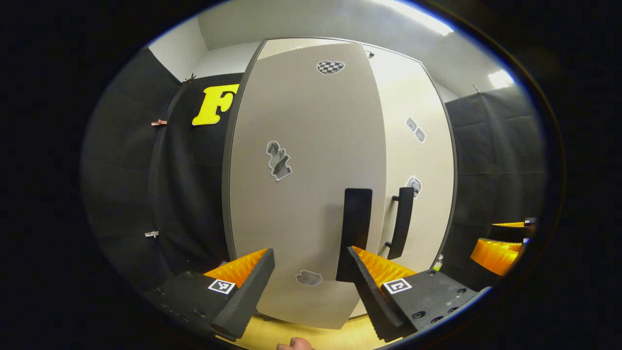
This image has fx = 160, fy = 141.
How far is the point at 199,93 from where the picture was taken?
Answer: Approximately 67.1 centimetres
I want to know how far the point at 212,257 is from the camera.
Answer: Approximately 69.9 centimetres
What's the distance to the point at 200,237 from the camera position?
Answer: Approximately 68.6 centimetres
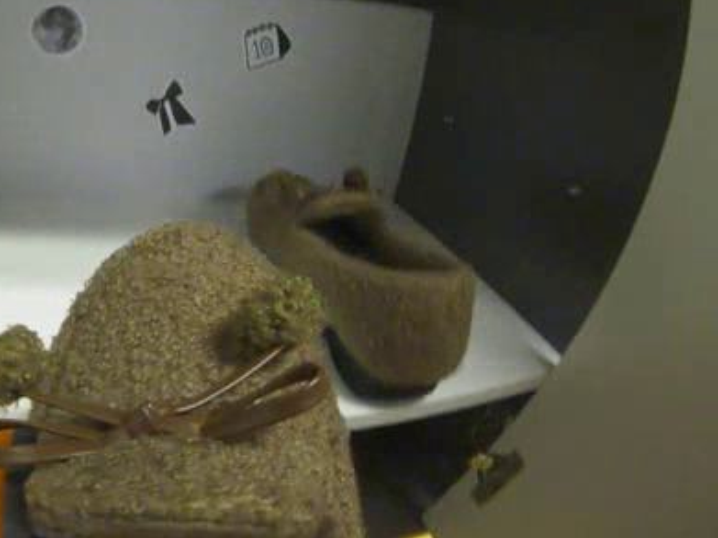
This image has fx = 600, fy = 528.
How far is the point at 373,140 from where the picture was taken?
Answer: Approximately 55.5 centimetres
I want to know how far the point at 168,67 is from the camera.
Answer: Approximately 42.3 centimetres
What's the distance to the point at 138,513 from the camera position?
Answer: Approximately 9.9 centimetres
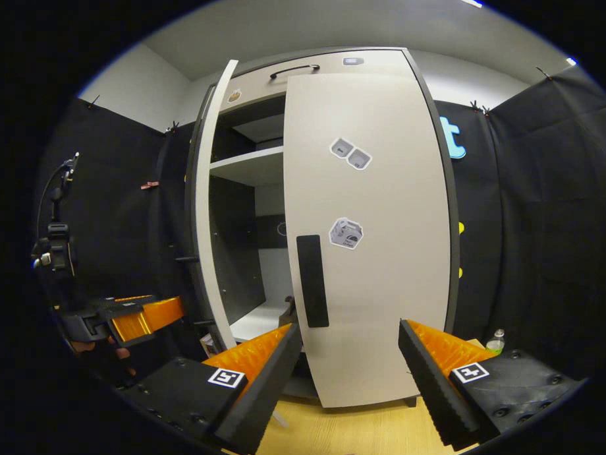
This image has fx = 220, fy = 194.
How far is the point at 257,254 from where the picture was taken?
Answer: Approximately 70.1 centimetres
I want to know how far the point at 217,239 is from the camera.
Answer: Approximately 50.4 centimetres
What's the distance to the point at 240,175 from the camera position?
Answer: Approximately 53.9 centimetres
